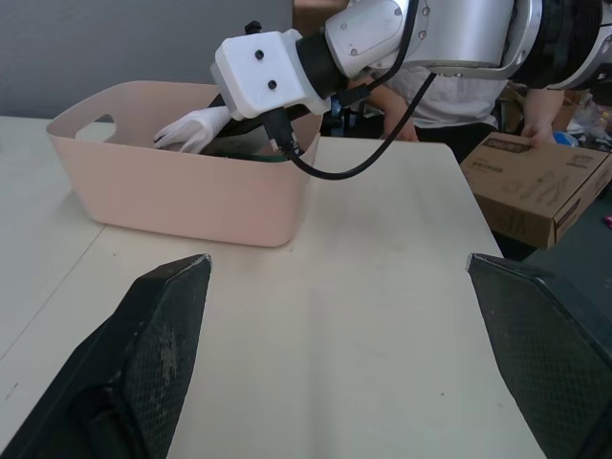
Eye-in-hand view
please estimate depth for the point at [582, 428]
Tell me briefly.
I'd say 6.0 cm.
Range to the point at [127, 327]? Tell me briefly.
6.2 cm or so.
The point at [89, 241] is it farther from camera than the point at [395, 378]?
Yes
